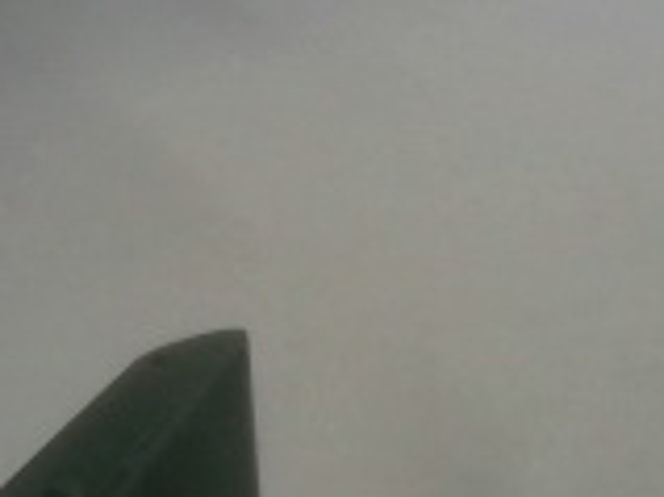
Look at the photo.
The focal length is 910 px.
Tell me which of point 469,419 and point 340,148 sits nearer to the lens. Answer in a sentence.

Checking point 469,419 against point 340,148, the one with less depth is point 469,419.

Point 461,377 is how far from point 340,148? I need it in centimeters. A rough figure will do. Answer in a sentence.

The estimated distance from point 461,377 to point 340,148 is 7 centimetres.

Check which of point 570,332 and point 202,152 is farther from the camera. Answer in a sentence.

As for point 570,332 and point 202,152, the farther away is point 202,152.

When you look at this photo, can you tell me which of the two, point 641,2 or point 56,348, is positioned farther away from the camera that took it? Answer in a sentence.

Of the two, point 641,2 and point 56,348, the farther is point 641,2.

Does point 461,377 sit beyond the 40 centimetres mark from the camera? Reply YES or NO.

NO

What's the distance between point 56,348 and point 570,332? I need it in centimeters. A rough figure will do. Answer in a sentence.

The Euclidean distance from point 56,348 to point 570,332 measures 10 centimetres.

